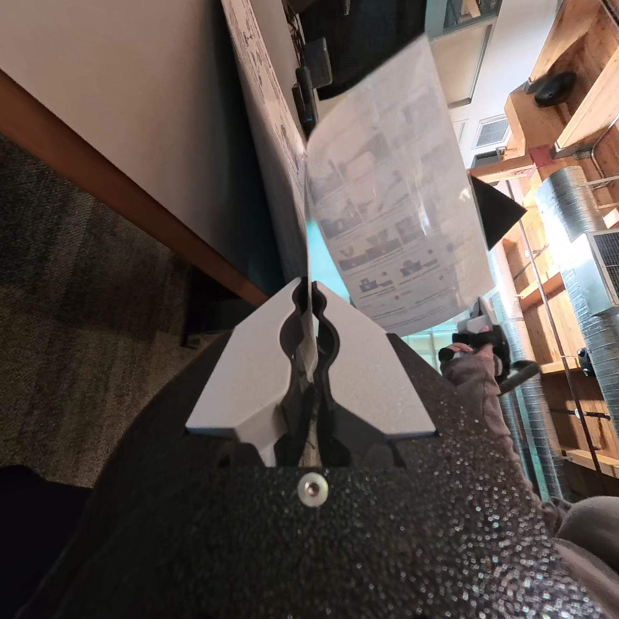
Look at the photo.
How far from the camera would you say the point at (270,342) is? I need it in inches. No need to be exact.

Roughly 4in from the viewpoint.

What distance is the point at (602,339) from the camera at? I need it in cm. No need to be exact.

That's 224cm.

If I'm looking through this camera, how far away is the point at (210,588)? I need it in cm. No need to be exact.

Maybe 4cm.

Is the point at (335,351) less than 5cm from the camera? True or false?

False.

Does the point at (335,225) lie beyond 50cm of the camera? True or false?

False.

